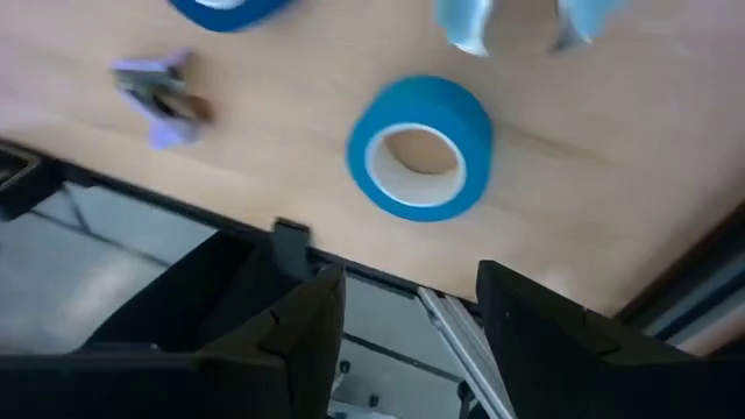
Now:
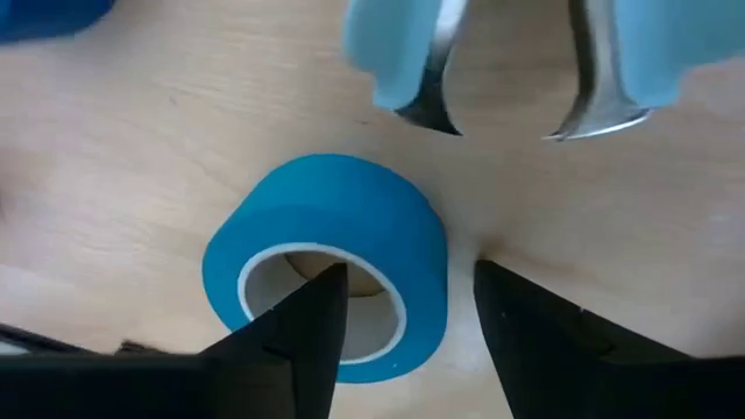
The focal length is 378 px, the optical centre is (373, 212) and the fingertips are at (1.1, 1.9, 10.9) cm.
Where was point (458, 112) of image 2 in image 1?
[492, 42]
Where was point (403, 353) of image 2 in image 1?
[460, 201]
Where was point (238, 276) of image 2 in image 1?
[367, 147]
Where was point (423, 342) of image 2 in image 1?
[472, 193]
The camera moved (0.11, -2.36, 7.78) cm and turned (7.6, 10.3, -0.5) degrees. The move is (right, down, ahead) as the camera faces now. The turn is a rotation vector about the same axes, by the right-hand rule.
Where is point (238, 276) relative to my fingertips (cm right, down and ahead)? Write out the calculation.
Match in image 1: (367, 147)
Lens distortion: small
Without the rotation = (367, 147) rotated by (-7.6, -10.3, 0.5) degrees = (299, 197)
Parallax in y = 197 - 276 = -79 px
Pixels from centre = 197 - 212 = -15 px
Depth = (focal length * move down - pixels from centre * move ahead) / parallax = (378 * (-2.36) - (-15) * 7.78) / (-79) = (-892.08 - (-116.7)) / (-79) = -775.38 / (-79) = 9.8 cm
Right of the camera = (x - centre x) * depth / focal length = (238 - 373) * 9.8 / 378 = -3.5 cm
Down from the camera = (y - centre y) * depth / focal length = (276 - 212) * 9.8 / 378 = 1.7 cm
Offset = (right, down, depth) - fingertips = (-3.5, 1.7, 9.8) - (1.1, 1.9, 10.9) = (-4.6, -0.2, -1.1) cm
Between the fingers? maybe
